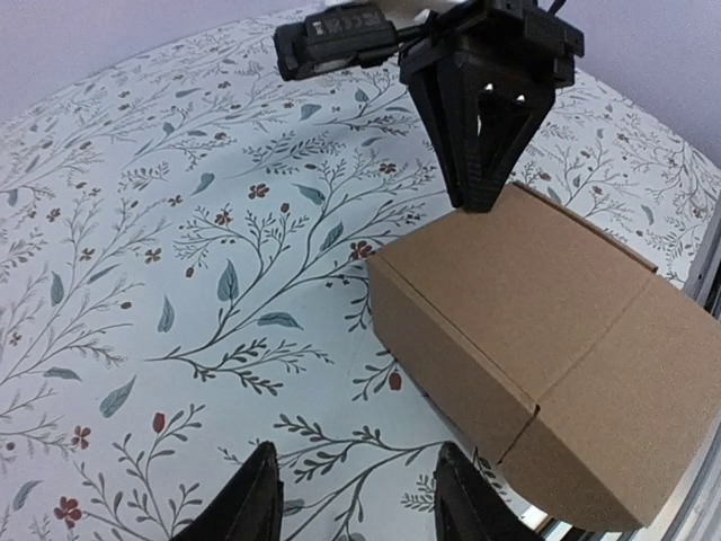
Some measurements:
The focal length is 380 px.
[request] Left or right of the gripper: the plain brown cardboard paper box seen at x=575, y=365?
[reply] right
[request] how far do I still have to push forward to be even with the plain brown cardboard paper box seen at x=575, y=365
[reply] 3 centimetres
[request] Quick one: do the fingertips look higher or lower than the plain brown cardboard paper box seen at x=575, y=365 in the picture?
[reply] lower
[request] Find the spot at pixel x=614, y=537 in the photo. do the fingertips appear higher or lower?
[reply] higher
